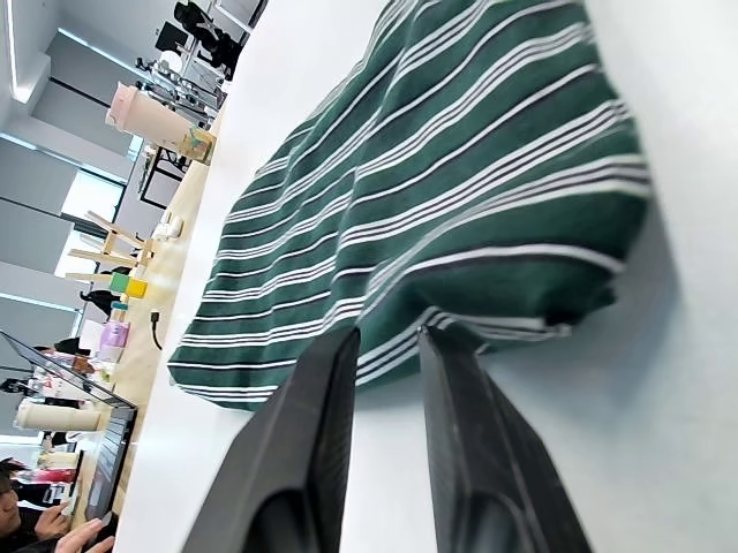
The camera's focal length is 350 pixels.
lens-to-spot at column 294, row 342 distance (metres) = 0.21
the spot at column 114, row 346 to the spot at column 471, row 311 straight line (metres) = 1.13
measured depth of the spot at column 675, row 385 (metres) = 0.08
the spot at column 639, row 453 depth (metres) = 0.08
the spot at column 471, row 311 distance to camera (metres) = 0.10
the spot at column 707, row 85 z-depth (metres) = 0.09
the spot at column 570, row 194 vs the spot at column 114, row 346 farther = spot at column 114, row 346
